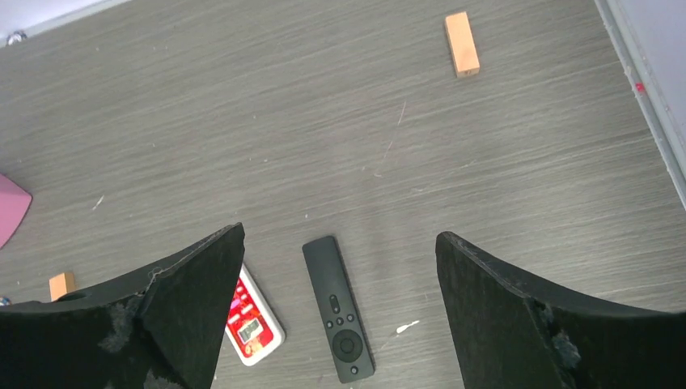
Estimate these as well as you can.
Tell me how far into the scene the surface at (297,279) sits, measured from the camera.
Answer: 40.2 centimetres
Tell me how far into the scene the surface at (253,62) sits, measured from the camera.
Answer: 47.9 centimetres
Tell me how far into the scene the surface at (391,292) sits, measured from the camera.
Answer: 37.6 centimetres
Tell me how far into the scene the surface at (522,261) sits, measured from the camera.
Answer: 35.4 centimetres
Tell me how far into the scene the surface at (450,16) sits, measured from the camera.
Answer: 41.3 centimetres
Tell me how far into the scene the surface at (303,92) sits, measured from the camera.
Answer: 45.1 centimetres
